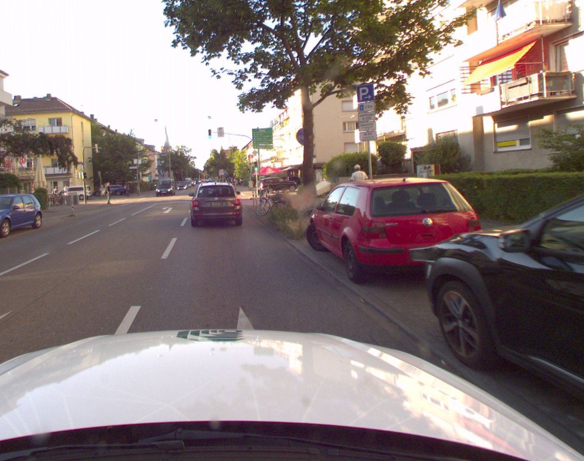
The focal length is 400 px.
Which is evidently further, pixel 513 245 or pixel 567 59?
pixel 567 59

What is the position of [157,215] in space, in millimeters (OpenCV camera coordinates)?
(-6184, -604, 17421)

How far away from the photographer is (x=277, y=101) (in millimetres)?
11628

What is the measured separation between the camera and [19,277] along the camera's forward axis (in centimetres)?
613

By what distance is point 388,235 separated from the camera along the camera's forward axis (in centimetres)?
561

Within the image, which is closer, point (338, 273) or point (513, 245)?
point (513, 245)

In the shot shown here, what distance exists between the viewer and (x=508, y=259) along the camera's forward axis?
10.0 feet

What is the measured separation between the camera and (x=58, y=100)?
5066cm

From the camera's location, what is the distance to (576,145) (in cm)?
1279

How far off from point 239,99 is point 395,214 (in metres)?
10.8

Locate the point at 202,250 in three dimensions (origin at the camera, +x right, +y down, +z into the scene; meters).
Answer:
(-1.97, 0.44, 8.53)

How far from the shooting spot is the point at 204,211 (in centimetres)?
1216

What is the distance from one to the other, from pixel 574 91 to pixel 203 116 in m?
33.0

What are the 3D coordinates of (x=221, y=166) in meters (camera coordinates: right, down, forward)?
(-12.34, -10.62, 66.13)

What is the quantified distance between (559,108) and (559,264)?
62.3ft

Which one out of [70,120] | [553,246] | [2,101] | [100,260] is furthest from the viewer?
[70,120]

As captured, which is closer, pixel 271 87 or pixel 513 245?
pixel 513 245

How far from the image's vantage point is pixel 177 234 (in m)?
11.1

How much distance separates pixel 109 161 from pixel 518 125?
162 ft

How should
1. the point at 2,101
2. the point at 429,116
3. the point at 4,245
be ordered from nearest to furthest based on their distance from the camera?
the point at 4,245 → the point at 429,116 → the point at 2,101

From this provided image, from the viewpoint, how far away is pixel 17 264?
730 cm

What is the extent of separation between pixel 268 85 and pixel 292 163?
160 feet

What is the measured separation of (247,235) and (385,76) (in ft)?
18.2
